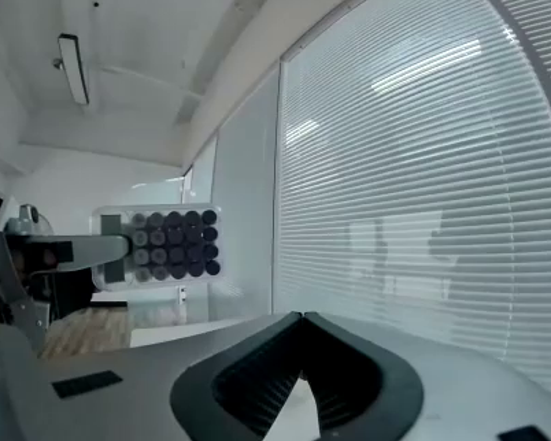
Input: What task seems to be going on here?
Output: It seems a robot arm is holding or moving a clear rack of dark round-topped items, though the exact task isn't clear.
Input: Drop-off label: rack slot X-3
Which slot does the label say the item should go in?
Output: Rack slot X-3
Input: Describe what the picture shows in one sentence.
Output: A sideways wrist-camera view of a white room with large window blinds, a black gripper at the bottom edge, and another arm at left by a clear tray of dark round pieces in a grid.
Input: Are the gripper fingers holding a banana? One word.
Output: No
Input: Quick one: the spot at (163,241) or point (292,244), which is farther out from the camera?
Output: Point (292,244).
